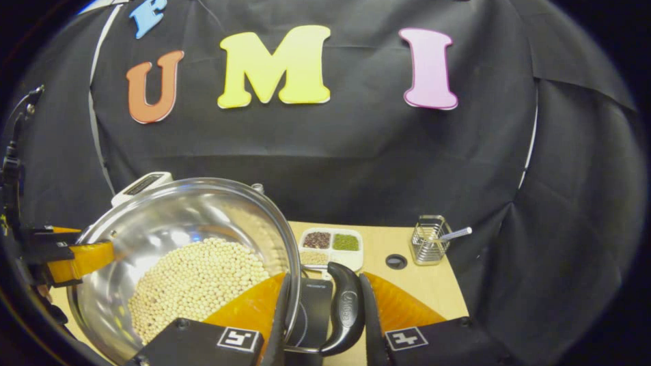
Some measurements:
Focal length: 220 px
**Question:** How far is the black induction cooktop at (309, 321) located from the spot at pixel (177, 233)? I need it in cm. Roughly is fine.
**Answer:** Looks like 25 centimetres.

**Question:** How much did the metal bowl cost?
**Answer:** The photo can't show what the metal bowl cost.

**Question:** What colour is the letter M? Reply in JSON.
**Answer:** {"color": "yellow"}

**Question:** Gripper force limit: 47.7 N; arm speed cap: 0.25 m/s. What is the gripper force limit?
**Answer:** 47.7 N

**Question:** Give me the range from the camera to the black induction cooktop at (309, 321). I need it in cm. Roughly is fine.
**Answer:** Its depth is about 29 centimetres.

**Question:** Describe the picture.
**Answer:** Orange gripper fingers are near a large metal pan of pale round beans or beads on a wooden table, with a small divided tray and a clear container nearby and colourful letters on a black cloth behind.

